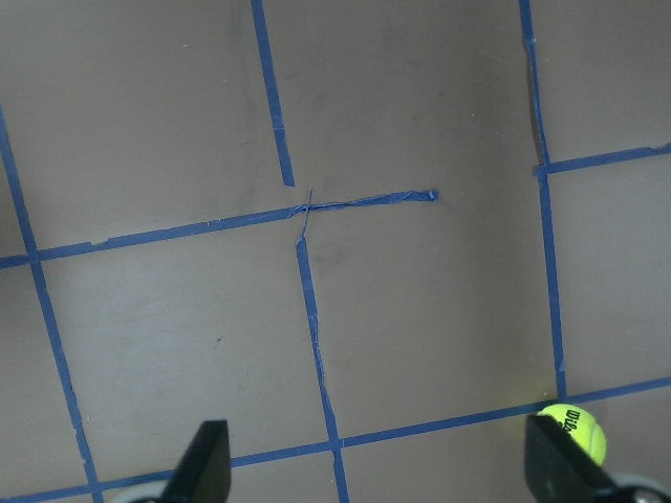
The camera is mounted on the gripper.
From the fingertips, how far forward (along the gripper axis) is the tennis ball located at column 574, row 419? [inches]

11.0 inches

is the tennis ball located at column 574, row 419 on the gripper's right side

Yes

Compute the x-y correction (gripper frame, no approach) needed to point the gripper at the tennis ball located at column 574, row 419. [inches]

Right 8.1 inches / down 5.0 inches

